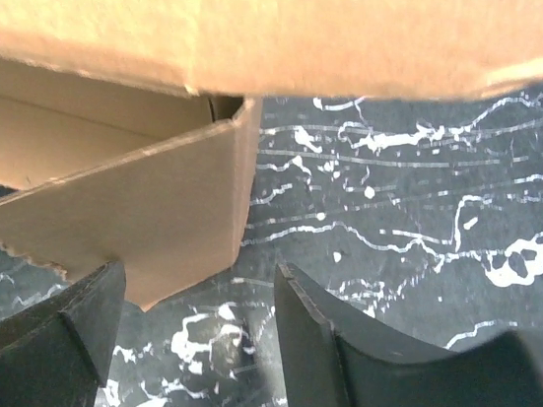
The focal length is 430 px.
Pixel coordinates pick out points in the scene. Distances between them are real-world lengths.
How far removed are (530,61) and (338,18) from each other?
29 millimetres

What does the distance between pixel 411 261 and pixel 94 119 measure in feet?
0.692

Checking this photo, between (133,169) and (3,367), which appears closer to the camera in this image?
(3,367)

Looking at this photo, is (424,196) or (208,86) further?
(424,196)

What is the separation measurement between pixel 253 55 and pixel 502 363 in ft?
0.189

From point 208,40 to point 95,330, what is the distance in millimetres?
78

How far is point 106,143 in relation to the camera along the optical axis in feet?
0.817

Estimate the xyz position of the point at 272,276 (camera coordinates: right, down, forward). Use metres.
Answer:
(0.000, 0.043, 0.251)

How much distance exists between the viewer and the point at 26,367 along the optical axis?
6.6 cm

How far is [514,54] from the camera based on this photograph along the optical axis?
0.068 meters

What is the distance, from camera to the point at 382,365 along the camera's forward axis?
0.056m

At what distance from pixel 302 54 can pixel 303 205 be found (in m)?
0.201

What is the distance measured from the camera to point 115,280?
5.10 inches

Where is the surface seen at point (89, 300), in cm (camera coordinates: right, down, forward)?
(-4.6, 2.4, 10.2)

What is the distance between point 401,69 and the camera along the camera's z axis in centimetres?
7.1

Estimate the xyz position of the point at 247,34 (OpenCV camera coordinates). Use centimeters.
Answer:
(-0.4, -2.8, 7.3)

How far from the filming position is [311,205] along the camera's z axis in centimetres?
27.2

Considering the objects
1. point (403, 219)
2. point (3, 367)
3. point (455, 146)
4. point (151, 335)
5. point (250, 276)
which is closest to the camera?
point (3, 367)

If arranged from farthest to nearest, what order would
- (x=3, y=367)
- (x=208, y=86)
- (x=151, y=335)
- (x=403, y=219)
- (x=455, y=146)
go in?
(x=455, y=146)
(x=403, y=219)
(x=151, y=335)
(x=208, y=86)
(x=3, y=367)

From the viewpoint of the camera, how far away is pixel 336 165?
0.285 metres

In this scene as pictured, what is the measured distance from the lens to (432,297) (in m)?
0.260

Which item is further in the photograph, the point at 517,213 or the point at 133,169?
the point at 517,213

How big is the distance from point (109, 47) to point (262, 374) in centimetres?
19.5
